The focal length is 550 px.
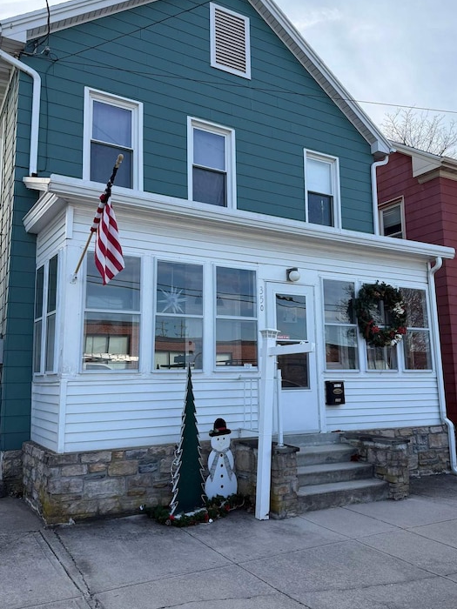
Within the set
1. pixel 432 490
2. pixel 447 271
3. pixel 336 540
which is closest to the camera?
pixel 336 540

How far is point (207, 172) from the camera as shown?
885 centimetres

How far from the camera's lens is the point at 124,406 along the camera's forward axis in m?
6.18

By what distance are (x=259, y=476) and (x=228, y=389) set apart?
54.3 inches

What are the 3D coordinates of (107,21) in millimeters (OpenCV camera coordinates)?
(-1825, -4275, 8316)

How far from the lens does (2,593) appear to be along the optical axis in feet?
12.5

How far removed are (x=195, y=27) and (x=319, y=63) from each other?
8.00ft

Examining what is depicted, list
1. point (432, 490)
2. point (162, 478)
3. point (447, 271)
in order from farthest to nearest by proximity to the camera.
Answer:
1. point (447, 271)
2. point (432, 490)
3. point (162, 478)

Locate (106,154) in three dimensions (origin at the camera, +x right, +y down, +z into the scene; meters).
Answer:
(-1.76, -2.17, 7.98)

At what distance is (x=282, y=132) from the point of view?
964 centimetres

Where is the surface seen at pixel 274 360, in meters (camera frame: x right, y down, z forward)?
(0.52, 0.63, 6.21)

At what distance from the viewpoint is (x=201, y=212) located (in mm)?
6636

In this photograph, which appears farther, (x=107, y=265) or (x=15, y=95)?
(x=15, y=95)

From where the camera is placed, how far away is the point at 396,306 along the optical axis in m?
8.24

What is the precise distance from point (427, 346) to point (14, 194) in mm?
6553

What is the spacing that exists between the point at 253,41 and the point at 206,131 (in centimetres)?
213

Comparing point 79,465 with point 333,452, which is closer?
point 79,465

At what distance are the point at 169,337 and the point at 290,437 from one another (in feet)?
6.97

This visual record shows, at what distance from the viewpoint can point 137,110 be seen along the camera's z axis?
829cm

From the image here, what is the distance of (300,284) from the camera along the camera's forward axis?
305 inches

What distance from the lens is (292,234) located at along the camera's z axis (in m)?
7.46

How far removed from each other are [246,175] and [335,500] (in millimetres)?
5289

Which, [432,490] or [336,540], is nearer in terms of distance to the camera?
[336,540]
